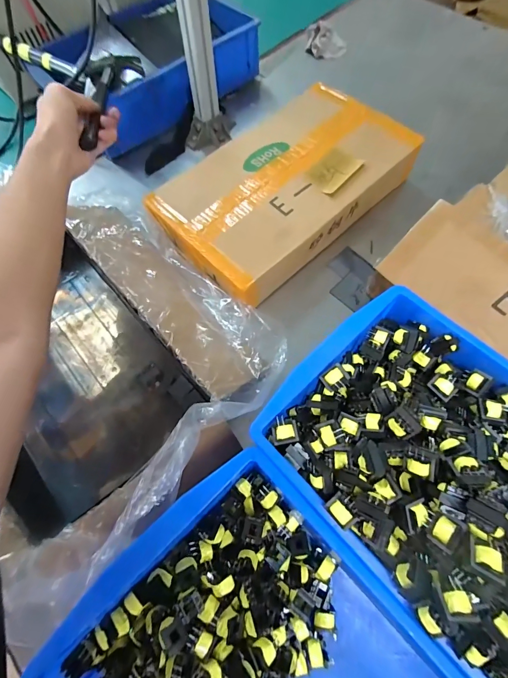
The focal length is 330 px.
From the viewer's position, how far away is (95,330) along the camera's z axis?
1.472 ft

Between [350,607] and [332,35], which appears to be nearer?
[350,607]

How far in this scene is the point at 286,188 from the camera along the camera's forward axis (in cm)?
44.6

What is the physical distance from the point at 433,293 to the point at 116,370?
393mm

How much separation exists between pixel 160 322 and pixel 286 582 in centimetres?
28.7

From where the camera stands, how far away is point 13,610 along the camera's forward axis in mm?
257

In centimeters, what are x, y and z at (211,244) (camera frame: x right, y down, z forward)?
(-5.3, -11.8, 41.4)

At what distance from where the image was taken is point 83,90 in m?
0.53

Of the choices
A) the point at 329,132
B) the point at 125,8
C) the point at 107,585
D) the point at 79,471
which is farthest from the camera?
the point at 125,8

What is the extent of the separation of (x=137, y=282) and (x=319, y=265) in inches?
10.04

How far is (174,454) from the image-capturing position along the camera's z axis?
0.983ft

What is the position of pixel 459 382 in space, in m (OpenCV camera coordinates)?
(0.212, 0.045, 0.341)

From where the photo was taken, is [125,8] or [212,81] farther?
[125,8]

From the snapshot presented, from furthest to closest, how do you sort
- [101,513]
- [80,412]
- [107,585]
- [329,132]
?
[329,132] > [80,412] > [101,513] > [107,585]

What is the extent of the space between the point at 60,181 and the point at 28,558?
1.207 ft

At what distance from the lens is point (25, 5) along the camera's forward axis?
1.824ft

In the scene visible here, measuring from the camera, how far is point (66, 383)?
420mm

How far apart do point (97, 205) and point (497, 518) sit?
1.777ft

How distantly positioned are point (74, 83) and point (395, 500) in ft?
2.30

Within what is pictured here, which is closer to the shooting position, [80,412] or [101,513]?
[101,513]

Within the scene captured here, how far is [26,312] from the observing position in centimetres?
25.2

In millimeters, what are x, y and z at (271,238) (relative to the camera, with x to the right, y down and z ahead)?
(23, -128, 418)

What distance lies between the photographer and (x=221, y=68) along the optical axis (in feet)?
1.91
